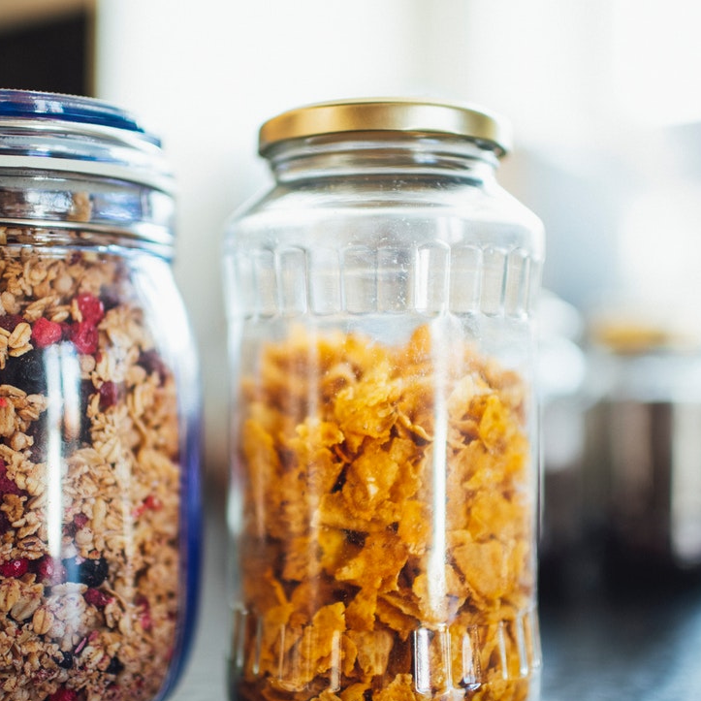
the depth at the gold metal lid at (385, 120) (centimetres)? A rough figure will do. approximately 39cm
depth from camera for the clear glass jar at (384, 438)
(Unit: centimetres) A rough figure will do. approximately 38cm
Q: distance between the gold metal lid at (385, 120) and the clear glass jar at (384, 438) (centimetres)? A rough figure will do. approximately 8cm
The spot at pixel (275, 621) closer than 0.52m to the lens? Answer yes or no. yes
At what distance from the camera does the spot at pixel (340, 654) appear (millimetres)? approximately 383mm
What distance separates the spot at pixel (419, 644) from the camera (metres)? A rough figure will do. approximately 0.38m
